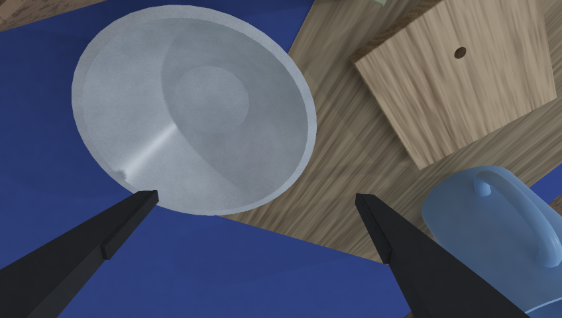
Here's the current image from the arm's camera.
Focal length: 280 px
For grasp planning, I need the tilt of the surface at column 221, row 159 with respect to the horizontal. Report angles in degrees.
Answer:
roughly 50 degrees
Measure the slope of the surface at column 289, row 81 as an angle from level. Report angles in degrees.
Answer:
roughly 55 degrees
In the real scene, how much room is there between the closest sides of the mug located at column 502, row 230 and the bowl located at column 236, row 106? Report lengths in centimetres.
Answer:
roughly 13.0 cm
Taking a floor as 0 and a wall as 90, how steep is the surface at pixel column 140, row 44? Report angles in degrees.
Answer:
roughly 53 degrees
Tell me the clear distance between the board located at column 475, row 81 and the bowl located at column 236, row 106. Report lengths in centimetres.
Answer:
roughly 4.6 cm
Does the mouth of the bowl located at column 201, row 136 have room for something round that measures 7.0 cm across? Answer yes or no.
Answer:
yes
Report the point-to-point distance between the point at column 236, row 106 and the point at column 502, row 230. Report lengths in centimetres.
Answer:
roughly 20.7 cm
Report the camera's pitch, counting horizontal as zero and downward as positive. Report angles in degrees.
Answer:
roughly 54 degrees
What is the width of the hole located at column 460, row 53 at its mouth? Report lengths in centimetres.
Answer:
roughly 0.7 cm
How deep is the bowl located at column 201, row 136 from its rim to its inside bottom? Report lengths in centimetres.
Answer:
roughly 4.3 cm
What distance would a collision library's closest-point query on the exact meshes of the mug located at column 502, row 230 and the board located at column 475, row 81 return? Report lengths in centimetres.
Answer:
roughly 2.1 cm
